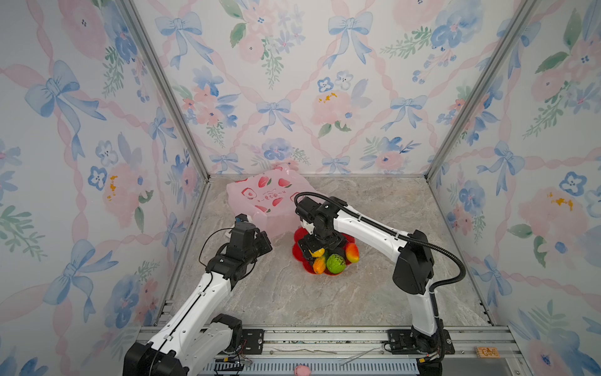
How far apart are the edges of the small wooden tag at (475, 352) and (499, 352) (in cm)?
7.2
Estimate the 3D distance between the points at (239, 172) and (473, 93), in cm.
111.6
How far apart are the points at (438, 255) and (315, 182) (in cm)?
64.3
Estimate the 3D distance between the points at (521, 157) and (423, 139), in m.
0.428
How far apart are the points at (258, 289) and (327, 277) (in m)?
0.264
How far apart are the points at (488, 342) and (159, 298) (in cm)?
116.9
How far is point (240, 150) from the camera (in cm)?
116.6
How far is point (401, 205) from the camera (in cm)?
113.0
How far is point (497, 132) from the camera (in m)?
0.847
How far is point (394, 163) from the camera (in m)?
1.239
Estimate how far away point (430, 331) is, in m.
0.626
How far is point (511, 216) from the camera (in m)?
0.788
